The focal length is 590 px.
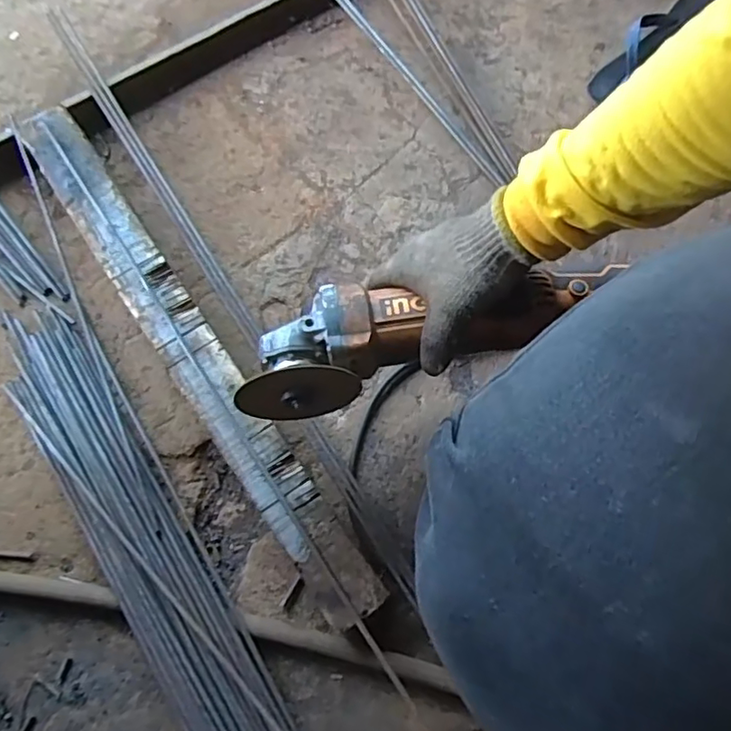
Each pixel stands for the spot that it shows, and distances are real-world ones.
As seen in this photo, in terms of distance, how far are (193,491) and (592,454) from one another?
0.498m

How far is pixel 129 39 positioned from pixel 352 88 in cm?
29.5

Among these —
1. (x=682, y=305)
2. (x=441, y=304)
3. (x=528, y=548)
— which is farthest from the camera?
(x=441, y=304)

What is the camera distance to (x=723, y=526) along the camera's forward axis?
0.469 ft

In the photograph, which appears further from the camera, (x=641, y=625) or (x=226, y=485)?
(x=226, y=485)

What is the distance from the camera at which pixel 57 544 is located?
22.58 inches

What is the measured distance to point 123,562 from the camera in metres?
0.544

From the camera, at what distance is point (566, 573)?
0.491 ft

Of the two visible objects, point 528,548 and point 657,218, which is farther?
point 657,218

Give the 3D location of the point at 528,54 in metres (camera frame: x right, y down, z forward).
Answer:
(0.199, -0.381, 0.717)

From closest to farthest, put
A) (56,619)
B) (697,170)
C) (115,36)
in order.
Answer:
1. (697,170)
2. (56,619)
3. (115,36)

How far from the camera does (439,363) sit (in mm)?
455

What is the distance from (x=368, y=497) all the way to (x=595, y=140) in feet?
1.214

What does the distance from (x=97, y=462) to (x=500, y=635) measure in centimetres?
50.9

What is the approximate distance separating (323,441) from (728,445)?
451 millimetres

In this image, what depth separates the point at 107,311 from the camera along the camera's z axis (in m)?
0.637

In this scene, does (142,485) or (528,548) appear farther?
(142,485)

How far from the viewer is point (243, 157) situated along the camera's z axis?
0.684 meters

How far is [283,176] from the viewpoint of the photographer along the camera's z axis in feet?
2.215

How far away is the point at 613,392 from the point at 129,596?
50.9 cm

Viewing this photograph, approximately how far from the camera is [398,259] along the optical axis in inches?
18.58

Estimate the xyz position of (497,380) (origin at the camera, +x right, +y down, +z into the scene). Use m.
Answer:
(0.051, 0.006, 0.225)

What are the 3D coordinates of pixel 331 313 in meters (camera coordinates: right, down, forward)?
(-0.026, -0.040, 0.453)
